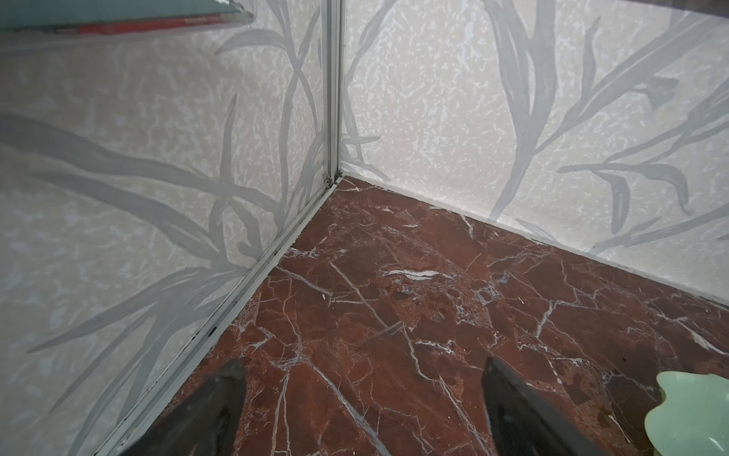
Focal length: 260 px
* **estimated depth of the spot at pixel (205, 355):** 32.5 centimeters
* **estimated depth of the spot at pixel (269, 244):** 50.4 centimeters
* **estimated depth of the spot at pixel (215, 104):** 30.7 centimeters
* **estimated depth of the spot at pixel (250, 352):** 33.3 centimeters
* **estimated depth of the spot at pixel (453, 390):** 32.6 centimeters
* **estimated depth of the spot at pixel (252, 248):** 46.0 centimeters
